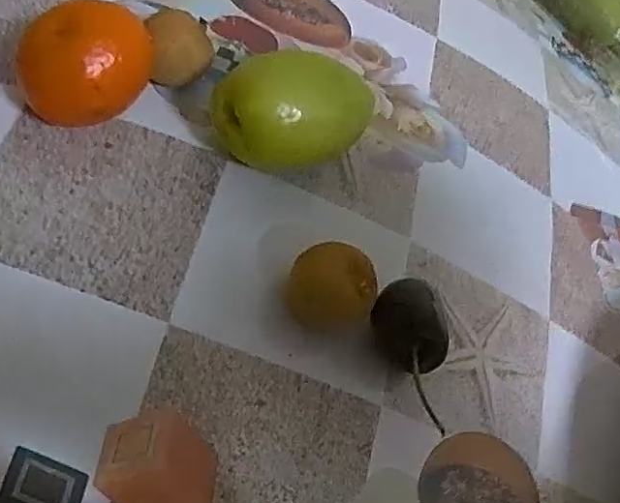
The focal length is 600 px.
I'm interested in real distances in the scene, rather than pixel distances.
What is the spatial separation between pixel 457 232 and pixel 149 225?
0.11 metres

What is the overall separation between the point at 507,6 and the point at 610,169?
0.11m

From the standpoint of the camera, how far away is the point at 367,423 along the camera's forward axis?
167 mm

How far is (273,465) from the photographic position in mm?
149

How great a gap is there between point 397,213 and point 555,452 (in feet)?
0.33

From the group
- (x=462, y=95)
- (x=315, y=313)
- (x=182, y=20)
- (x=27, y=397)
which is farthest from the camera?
(x=462, y=95)

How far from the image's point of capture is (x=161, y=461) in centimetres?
13.7

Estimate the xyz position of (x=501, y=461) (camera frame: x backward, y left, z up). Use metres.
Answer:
(-0.182, -0.065, -0.066)

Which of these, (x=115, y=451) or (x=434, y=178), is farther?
(x=434, y=178)

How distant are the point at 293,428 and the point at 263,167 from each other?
79mm

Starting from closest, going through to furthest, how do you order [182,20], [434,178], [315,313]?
[315,313], [182,20], [434,178]

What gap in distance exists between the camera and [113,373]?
0.470 feet

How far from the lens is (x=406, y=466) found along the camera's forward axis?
166mm

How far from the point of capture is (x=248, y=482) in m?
0.14

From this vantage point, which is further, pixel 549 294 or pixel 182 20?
pixel 549 294

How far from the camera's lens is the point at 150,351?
5.91 inches

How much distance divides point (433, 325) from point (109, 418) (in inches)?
3.60

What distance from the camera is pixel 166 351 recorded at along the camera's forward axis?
0.15m

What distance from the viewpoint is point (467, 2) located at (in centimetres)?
30.6

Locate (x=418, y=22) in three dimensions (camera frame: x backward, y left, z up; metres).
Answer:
(-0.272, -0.054, 0.114)

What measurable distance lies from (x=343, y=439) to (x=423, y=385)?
0.115 feet

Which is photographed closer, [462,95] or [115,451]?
[115,451]

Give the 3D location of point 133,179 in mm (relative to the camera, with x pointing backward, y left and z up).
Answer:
(-173, 51, 23)
